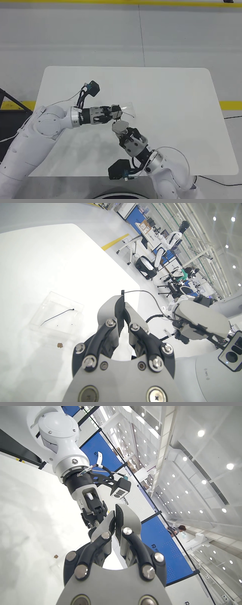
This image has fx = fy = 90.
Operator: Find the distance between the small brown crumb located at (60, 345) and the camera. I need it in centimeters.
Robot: 22
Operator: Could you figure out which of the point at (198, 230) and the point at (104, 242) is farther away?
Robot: point at (198, 230)
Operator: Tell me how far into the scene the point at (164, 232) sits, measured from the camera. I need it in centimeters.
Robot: 470
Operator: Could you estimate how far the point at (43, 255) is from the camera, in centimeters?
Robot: 30
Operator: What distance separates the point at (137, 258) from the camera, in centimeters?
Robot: 327
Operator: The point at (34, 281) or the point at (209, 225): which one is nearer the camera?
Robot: point at (34, 281)
